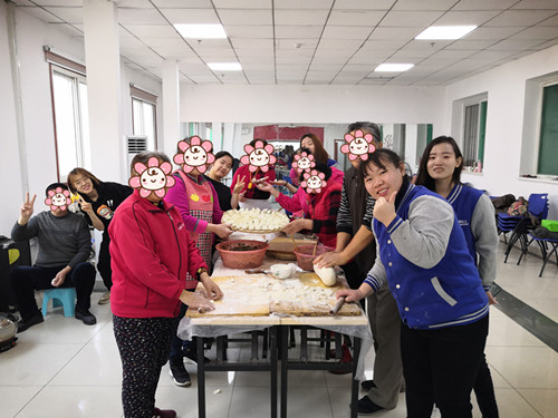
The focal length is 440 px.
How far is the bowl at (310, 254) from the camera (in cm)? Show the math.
Endpoints: (293, 250), (331, 250)
Physical size ≈ 25.0 cm
Apparent size = 331 - 293 = 38 px
Depth = focal length × physical size / apparent size = 440 × 25.0 / 38 = 289.5 cm
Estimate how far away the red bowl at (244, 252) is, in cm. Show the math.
Endpoints: (216, 250), (267, 250)
Physical size ≈ 33.9 cm
Apparent size = 267 - 216 = 51 px
Depth = focal length × physical size / apparent size = 440 × 33.9 / 51 = 292.5 cm
